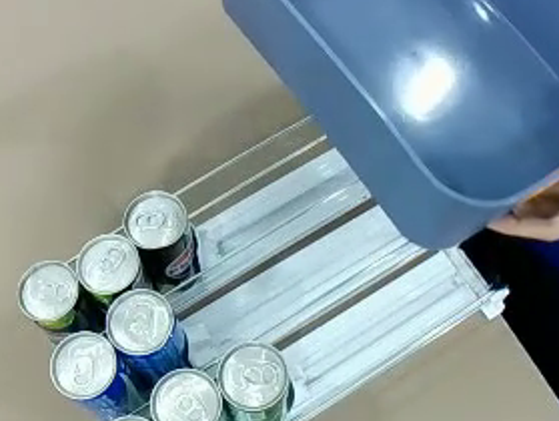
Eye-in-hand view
distance from camera to the spot at (367, 213) ... 71.1 centimeters
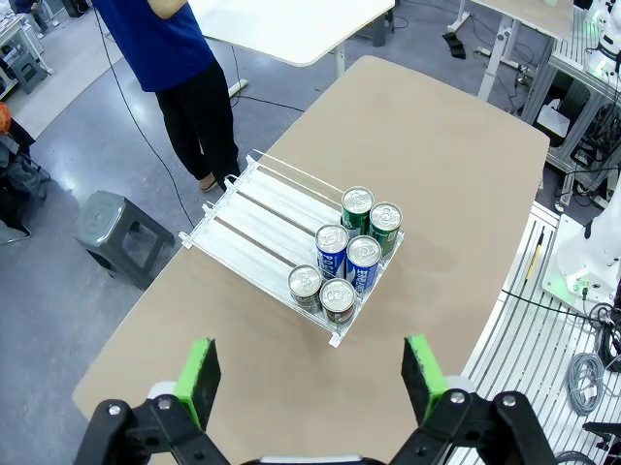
distance from camera to the spot at (148, 60) ... 94.8 centimeters
